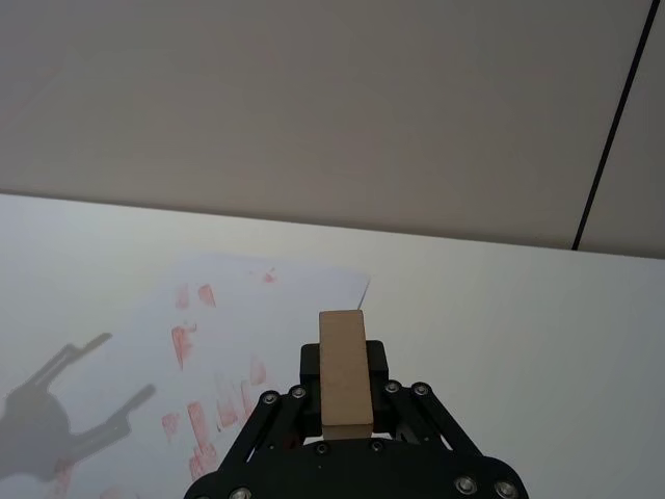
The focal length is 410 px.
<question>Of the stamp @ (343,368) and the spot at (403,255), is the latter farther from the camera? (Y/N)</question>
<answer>Y.</answer>
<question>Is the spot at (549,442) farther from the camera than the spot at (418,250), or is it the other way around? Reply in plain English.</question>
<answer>It's the spot at (418,250).</answer>
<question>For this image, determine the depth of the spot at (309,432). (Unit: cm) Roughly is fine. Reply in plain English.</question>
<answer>14 cm, roughly.</answer>
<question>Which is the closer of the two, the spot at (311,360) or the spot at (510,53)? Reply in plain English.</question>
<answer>That would be the spot at (311,360).</answer>
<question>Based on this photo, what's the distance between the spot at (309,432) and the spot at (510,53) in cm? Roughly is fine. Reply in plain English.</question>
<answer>I get 32 cm.</answer>
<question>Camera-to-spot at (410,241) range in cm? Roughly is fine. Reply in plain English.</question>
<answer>Looks like 41 cm.</answer>
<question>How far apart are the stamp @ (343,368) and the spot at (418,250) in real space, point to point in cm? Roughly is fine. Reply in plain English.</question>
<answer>They're about 27 cm apart.</answer>
